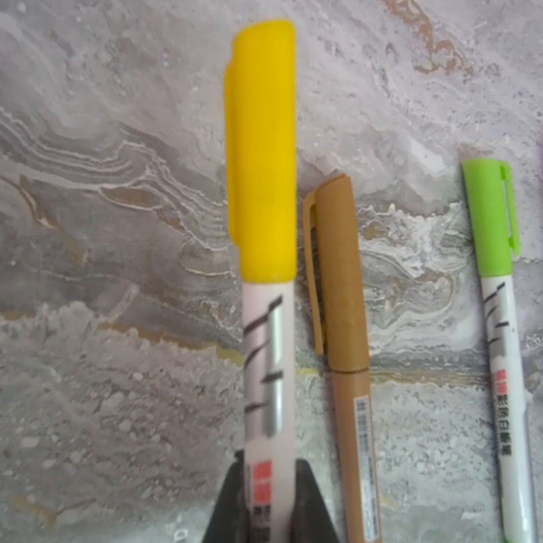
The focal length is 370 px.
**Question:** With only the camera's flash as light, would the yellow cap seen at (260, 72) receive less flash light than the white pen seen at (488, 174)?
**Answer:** no

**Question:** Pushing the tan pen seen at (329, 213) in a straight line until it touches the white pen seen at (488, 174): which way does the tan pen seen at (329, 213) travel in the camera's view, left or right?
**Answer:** right

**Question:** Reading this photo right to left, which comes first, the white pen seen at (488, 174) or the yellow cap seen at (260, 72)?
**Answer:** the white pen

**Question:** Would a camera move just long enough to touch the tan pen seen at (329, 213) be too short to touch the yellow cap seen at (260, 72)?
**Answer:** no

